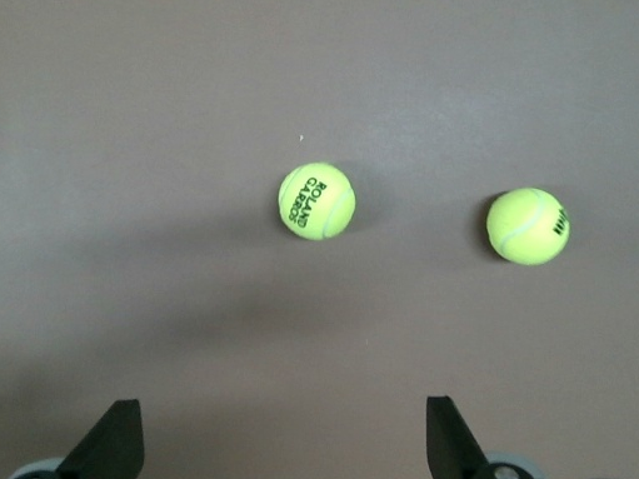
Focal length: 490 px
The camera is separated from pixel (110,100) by 464 mm.
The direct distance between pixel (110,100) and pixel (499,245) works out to 389 mm.
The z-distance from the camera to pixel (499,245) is 424 mm.
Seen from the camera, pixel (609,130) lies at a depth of 449 mm.
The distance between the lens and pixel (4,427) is 510 mm.
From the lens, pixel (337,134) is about 460 mm away.
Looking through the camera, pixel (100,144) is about 470 mm away.
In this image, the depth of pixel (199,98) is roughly 461 mm.
